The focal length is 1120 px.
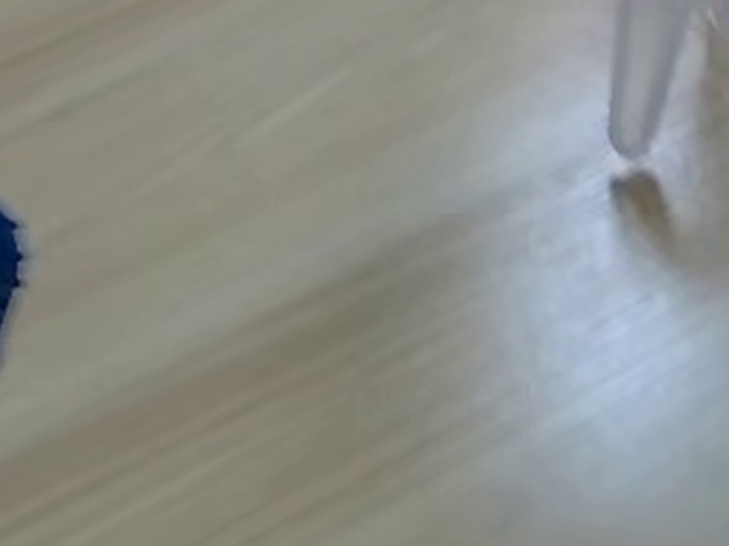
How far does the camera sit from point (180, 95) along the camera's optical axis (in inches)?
17.29

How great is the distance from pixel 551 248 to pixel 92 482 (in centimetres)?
16.2

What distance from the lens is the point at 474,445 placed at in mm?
332

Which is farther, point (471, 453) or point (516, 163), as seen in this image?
point (516, 163)

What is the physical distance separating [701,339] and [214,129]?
7.70 inches

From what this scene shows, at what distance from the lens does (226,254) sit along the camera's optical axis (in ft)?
1.277

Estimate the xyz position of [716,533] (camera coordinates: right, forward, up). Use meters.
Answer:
(0.094, 0.305, -0.069)

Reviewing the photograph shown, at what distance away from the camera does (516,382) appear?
34.1 centimetres

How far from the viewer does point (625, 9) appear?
33.9 centimetres

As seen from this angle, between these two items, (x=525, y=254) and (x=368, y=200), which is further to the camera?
(x=368, y=200)

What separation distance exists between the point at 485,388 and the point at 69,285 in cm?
15.2

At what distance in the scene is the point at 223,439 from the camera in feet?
1.142

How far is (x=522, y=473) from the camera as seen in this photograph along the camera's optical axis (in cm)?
32.5

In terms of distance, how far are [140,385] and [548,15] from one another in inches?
8.16

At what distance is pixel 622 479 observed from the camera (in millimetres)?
318

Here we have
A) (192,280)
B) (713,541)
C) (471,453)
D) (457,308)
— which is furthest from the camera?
(192,280)

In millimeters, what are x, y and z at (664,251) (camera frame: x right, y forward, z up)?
(96, 358, 7)

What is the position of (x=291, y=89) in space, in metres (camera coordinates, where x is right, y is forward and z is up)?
(-0.028, 0.430, 0.072)

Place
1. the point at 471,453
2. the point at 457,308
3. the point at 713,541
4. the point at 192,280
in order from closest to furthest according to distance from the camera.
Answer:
the point at 713,541 → the point at 471,453 → the point at 457,308 → the point at 192,280

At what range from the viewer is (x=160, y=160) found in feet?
1.379

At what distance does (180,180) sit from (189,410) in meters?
0.097

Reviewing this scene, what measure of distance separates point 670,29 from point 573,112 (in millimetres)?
67
